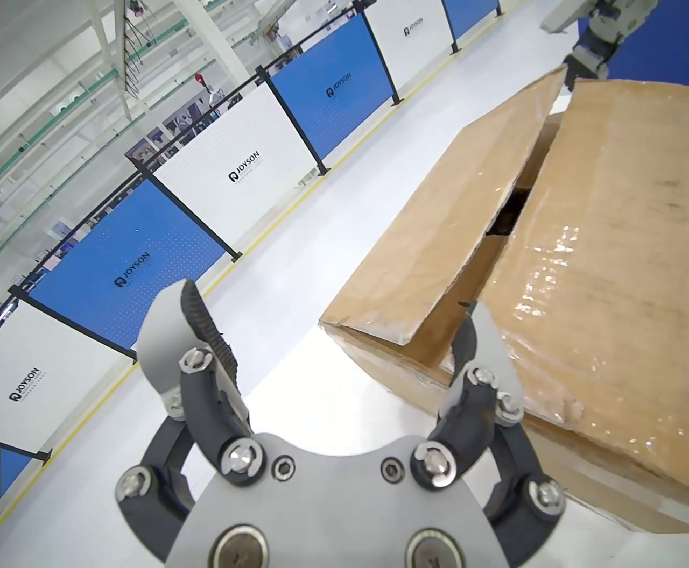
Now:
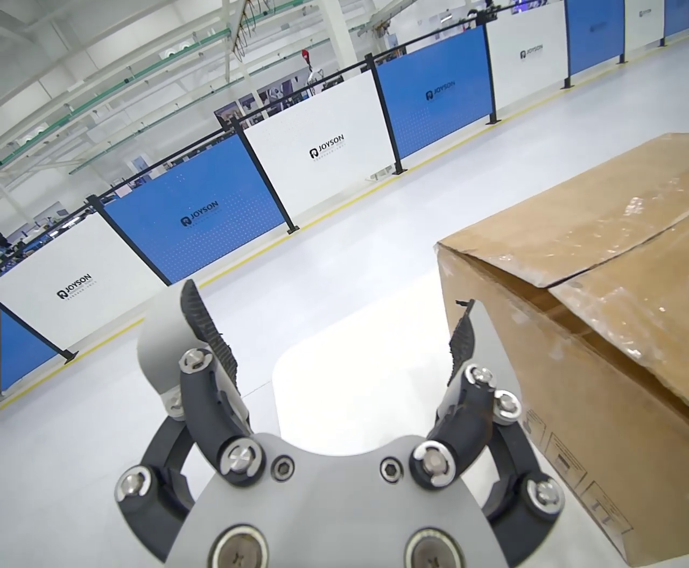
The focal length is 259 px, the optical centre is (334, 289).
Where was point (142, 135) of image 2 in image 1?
[55, 198]
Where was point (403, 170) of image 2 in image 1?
[327, 169]
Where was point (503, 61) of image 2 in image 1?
[389, 42]
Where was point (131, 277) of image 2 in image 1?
[81, 356]
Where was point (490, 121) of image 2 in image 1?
[394, 102]
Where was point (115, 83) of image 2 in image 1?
[11, 154]
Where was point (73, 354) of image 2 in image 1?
[47, 453]
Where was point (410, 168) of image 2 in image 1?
[333, 165]
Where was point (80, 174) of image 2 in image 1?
[2, 257]
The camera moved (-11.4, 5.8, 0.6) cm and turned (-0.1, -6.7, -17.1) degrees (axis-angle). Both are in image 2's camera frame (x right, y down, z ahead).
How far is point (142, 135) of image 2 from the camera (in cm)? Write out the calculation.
Same point in image 1: (55, 198)
Lens distortion: too large to triangulate
Depth: about 720.6 cm
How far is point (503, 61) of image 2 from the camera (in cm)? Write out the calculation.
Same point in image 1: (389, 42)
Lens distortion: too large to triangulate
Depth: about 274.8 cm
